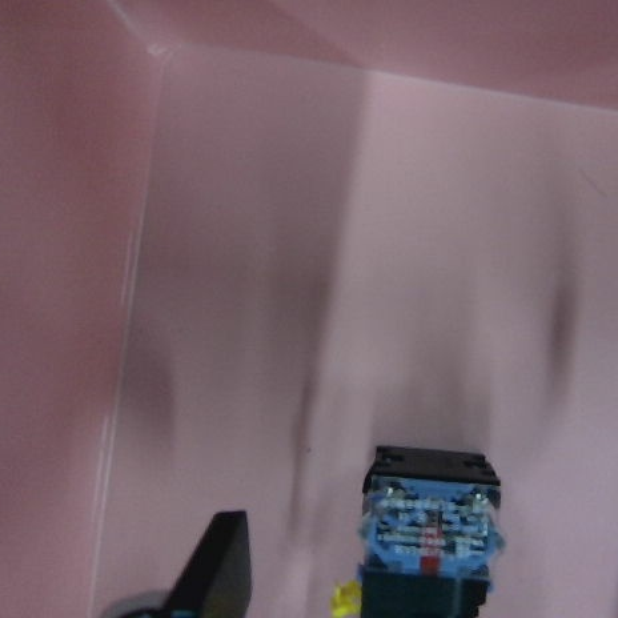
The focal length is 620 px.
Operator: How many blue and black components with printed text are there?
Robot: There is one blue and black component with printed text.
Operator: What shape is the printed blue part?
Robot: It is roughly rectangular and boxy.
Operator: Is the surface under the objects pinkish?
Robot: Yes, it looks pinkish.
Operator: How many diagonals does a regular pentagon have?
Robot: A regular pentagon has five diagonals.
